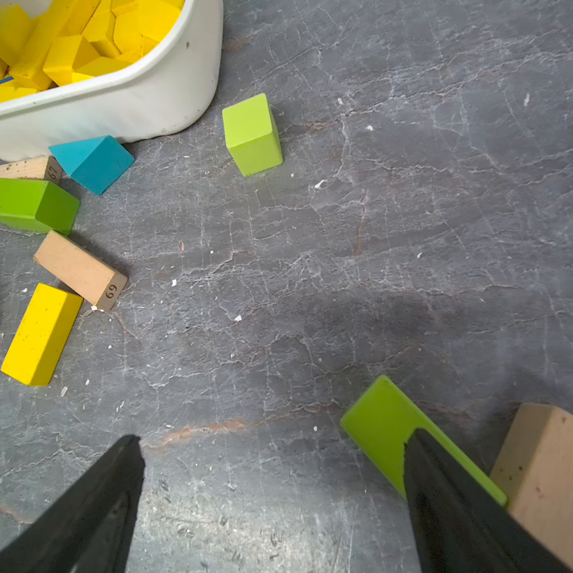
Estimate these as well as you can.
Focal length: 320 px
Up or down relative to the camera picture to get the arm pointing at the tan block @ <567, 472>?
Down.

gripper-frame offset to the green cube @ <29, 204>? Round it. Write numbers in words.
Eighteen centimetres left; three centimetres up; seventeen centimetres forward.

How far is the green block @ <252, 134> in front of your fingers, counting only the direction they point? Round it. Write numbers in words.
Fifteen centimetres.

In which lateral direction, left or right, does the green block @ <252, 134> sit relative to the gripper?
Left.

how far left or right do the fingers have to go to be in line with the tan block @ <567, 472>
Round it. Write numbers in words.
Eleven centimetres right.

